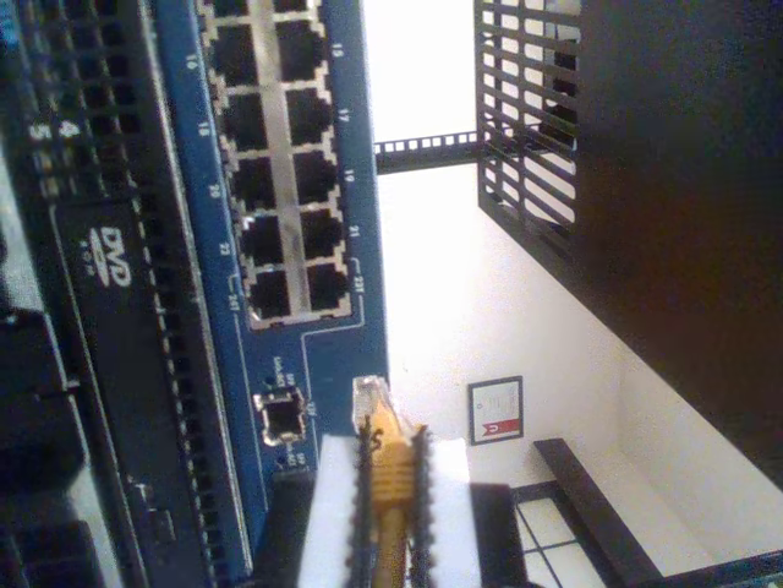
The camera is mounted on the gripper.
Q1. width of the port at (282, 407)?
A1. 11 mm

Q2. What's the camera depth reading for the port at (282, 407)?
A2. 196 mm

